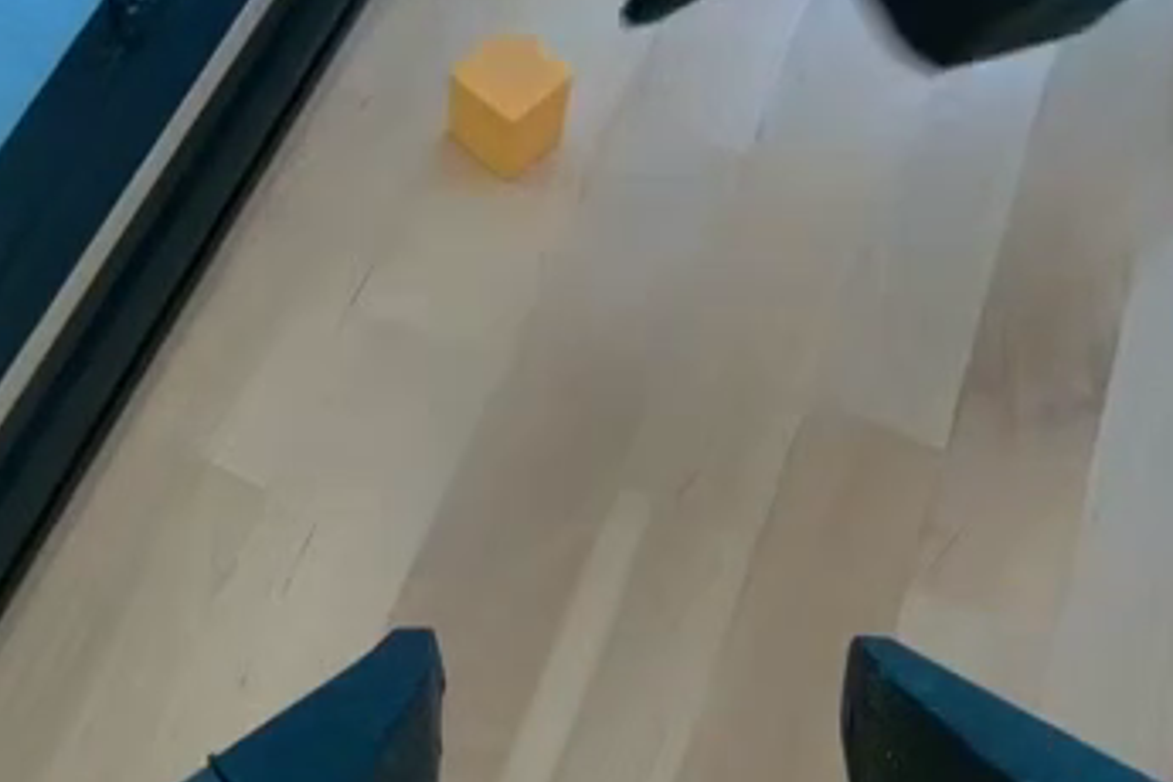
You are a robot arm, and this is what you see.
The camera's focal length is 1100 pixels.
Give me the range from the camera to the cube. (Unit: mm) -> 361
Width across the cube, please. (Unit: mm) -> 38
